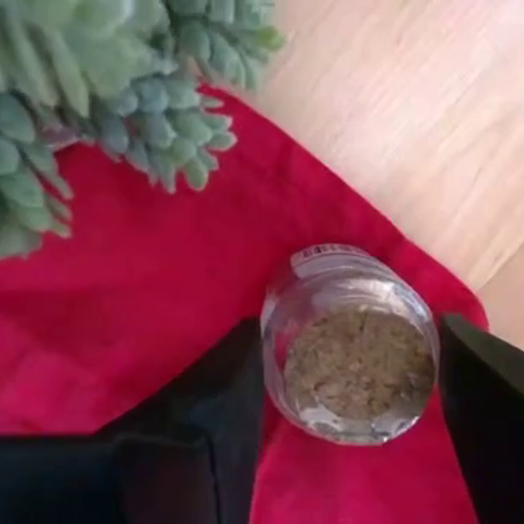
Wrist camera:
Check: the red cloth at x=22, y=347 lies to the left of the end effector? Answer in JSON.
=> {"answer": true}
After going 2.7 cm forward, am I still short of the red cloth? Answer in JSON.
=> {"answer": false}
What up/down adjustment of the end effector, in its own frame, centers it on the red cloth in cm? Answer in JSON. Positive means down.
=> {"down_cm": 0.9}
